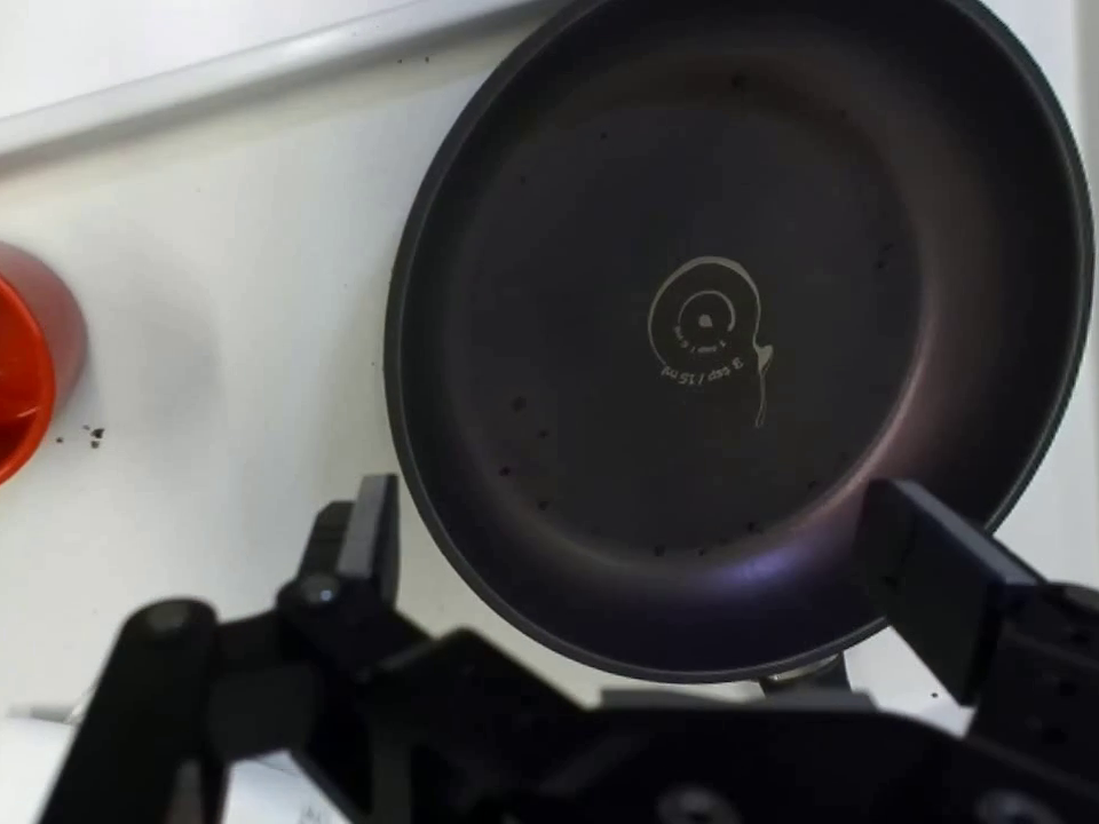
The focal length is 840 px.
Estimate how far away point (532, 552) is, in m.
0.400
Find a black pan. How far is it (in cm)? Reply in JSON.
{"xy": [706, 459], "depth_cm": 40.9}
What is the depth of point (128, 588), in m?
0.385
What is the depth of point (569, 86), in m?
0.323
